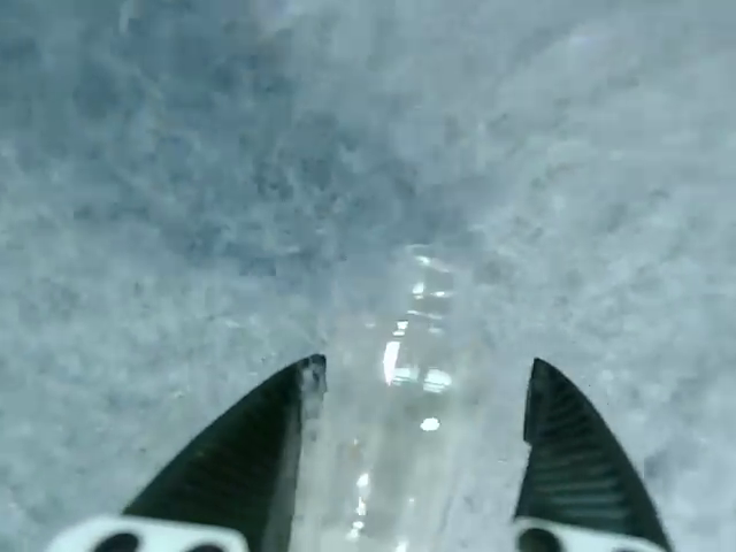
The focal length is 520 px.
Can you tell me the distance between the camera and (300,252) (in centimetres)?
13.8

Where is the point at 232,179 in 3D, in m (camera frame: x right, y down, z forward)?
(-0.037, -0.024, 0.131)

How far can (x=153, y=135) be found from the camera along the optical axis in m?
0.13

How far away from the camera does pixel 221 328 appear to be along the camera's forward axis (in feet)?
0.48

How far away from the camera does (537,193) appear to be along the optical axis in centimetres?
13.4

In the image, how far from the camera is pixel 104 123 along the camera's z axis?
0.12 metres

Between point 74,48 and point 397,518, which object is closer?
point 74,48

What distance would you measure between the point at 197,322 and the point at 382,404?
59 millimetres

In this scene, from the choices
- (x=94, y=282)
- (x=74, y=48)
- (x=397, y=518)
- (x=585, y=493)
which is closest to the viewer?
(x=585, y=493)

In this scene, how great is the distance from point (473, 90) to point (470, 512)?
0.13 m

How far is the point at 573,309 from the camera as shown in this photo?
5.76 inches

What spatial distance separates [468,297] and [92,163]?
103 millimetres

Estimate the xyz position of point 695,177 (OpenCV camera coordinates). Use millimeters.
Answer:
(80, -25, 133)

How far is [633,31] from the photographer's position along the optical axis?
0.395ft

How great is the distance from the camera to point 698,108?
0.13 metres

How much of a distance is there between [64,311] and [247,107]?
7.7cm

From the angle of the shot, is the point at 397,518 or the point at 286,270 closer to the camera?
the point at 286,270

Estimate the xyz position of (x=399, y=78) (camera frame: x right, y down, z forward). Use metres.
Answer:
(0.004, -0.047, 0.123)

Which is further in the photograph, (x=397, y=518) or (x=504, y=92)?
(x=397, y=518)

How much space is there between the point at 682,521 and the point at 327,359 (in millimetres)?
134

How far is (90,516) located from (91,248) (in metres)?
0.09

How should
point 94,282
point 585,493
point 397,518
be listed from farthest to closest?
point 397,518 > point 94,282 > point 585,493

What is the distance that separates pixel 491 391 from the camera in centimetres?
15.6
